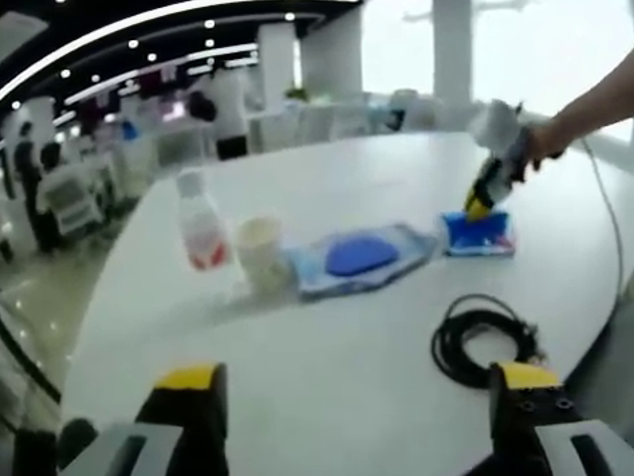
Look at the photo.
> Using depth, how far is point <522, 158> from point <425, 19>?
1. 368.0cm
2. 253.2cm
1. 368.0cm
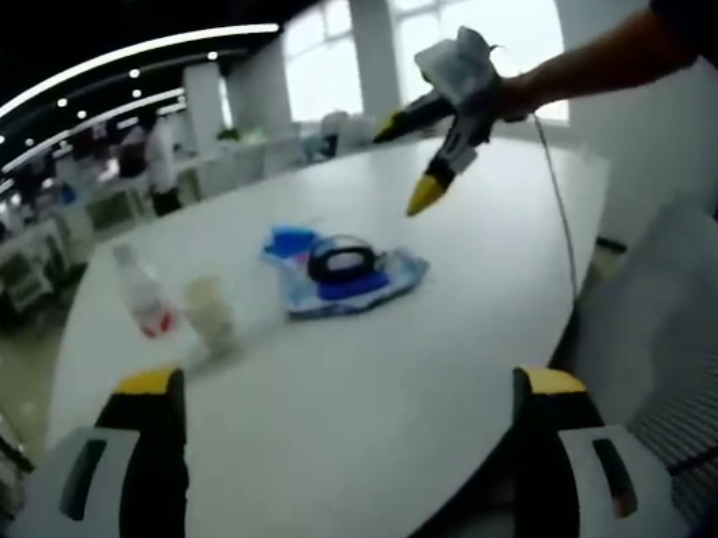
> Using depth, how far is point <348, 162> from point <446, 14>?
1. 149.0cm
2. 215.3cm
2. 215.3cm
